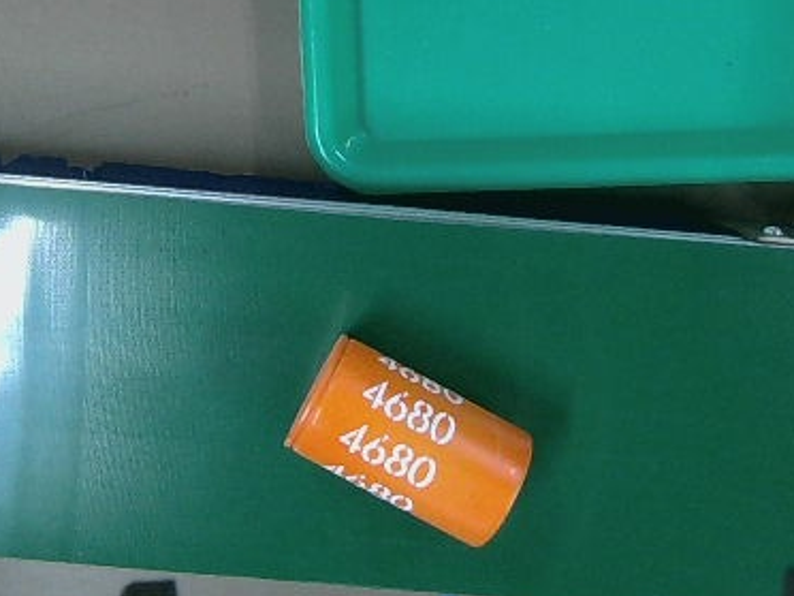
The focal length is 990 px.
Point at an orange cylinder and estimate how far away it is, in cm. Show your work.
Position in the image: (376, 421)
Endpoints: (313, 389), (514, 497)
Apparent size = √((514 - 313)² + (497 - 389)²) = 228 px
True size ≈ 8.4 cm
Distance = focal length · true size / apparent size = 990 · 8.4 / 228 = 36.5 cm
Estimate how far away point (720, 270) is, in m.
0.376
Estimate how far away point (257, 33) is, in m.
0.432
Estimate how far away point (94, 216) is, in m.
0.375
